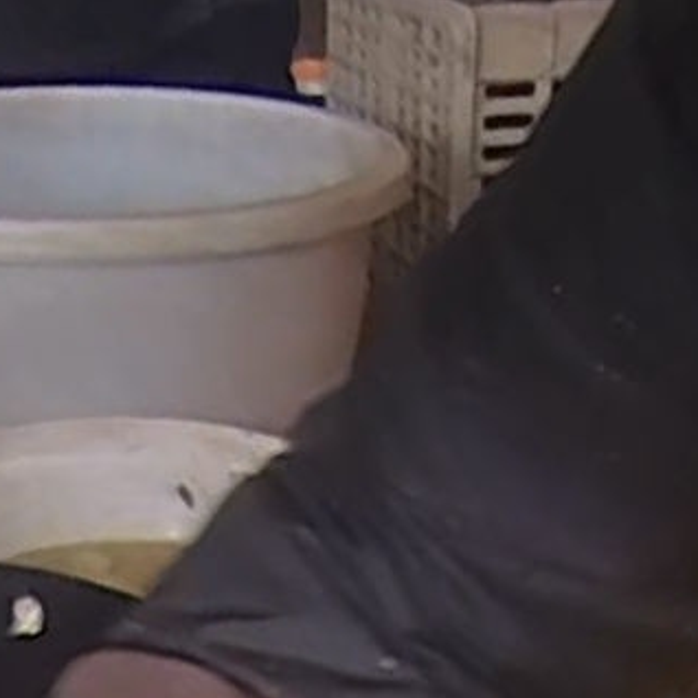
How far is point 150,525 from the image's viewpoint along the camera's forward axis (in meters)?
0.937

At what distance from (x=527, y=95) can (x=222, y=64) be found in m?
0.340

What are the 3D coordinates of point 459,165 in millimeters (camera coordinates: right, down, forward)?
(95, -160, 1325)

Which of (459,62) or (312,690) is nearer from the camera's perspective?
(312,690)

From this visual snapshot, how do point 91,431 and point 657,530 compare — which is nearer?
point 657,530

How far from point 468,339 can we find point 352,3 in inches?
48.88

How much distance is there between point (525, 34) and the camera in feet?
4.318

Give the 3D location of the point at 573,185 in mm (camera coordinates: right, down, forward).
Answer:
(43, -32, 299)

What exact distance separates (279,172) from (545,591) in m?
0.981

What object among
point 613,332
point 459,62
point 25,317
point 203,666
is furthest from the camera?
point 459,62

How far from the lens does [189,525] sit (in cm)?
93.8

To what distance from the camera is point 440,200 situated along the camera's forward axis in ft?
4.509

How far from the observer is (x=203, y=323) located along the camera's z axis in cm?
94.7

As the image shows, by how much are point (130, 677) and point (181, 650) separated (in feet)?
0.042

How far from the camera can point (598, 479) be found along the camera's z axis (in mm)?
314

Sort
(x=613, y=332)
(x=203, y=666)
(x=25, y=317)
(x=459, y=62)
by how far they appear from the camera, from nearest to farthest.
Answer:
(x=613, y=332) < (x=203, y=666) < (x=25, y=317) < (x=459, y=62)

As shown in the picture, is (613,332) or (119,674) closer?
(613,332)

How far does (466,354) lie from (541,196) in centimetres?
3.7

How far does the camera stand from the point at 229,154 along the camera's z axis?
1.276 m

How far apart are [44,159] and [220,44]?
0.331m

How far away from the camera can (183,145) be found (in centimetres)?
127.4

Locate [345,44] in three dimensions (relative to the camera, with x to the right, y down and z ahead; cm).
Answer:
(-0.3, -31.5, 156.3)

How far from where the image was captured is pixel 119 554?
93.0 cm
